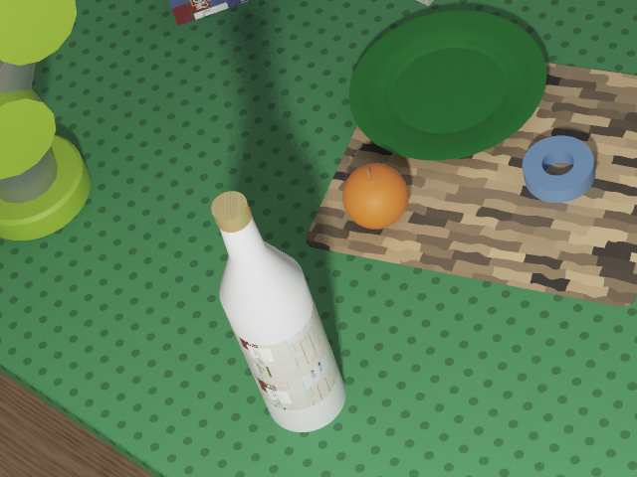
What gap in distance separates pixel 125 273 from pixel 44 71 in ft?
1.079

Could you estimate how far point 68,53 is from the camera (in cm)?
200.1

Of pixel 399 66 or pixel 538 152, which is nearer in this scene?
pixel 538 152

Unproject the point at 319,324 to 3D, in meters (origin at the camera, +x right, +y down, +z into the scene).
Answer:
(0.001, 0.077, 1.548)

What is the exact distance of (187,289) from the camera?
1756 millimetres

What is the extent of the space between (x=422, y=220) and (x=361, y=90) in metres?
0.184

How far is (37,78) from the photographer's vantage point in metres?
1.987

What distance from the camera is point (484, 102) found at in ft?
5.960

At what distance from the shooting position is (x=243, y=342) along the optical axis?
4.998 feet

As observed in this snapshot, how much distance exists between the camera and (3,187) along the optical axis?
1810 mm

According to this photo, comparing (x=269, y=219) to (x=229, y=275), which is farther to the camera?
(x=269, y=219)

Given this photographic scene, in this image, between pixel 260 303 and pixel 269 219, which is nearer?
pixel 260 303

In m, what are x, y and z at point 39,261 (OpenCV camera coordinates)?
(-0.293, 0.025, 1.820)

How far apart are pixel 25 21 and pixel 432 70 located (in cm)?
45.2

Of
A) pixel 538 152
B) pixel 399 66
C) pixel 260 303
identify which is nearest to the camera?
pixel 260 303

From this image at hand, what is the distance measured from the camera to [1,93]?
5.620 feet

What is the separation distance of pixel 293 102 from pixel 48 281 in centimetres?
32.8

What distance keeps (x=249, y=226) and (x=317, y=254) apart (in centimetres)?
33.1

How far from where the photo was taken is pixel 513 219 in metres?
1.723

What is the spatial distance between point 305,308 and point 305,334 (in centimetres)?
2.8

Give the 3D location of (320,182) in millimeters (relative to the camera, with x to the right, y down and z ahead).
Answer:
(3, -59, 1805)

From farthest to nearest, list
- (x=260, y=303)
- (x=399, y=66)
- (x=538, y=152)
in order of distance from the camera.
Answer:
(x=399, y=66)
(x=538, y=152)
(x=260, y=303)

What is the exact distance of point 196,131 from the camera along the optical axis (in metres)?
1.885
